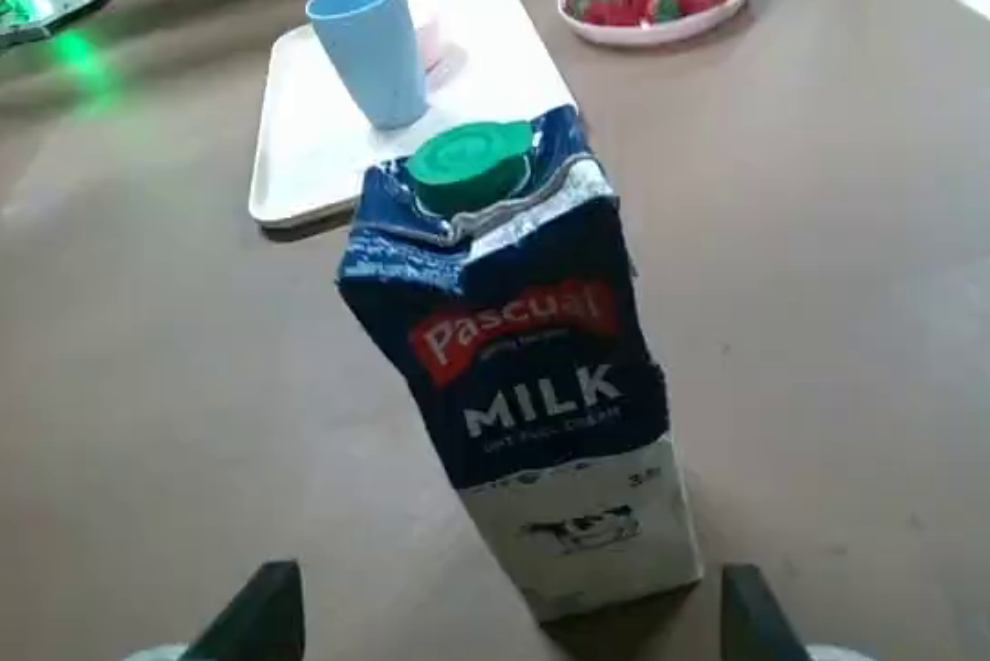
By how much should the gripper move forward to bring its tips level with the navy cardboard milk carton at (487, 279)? 1.5 cm
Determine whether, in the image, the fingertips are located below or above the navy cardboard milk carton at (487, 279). below
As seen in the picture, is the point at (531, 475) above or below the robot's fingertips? above
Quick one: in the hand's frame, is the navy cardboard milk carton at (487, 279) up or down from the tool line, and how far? up by 6.3 cm
